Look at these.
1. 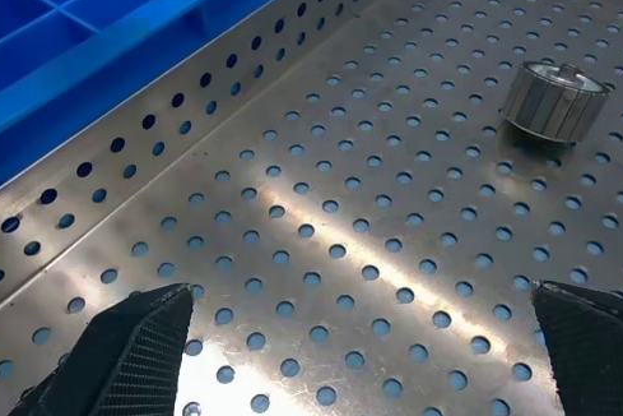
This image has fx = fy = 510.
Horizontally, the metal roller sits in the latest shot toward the right.
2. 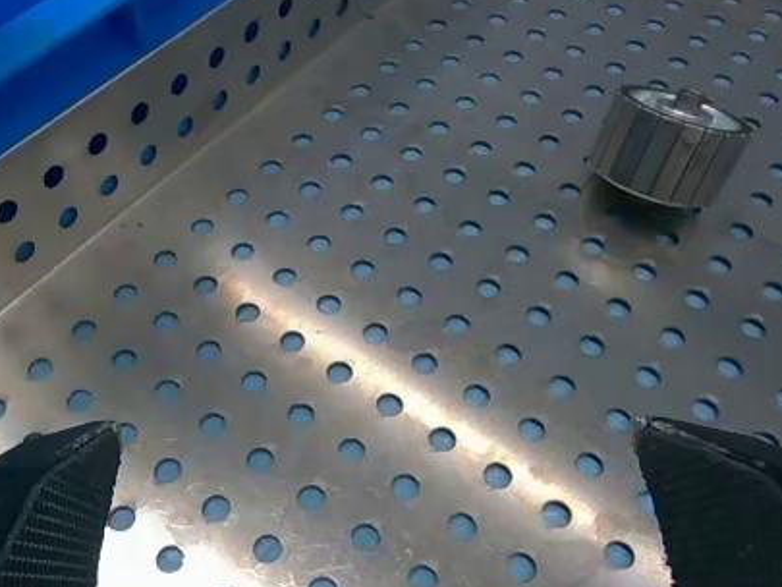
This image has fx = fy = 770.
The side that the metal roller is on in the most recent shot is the right.
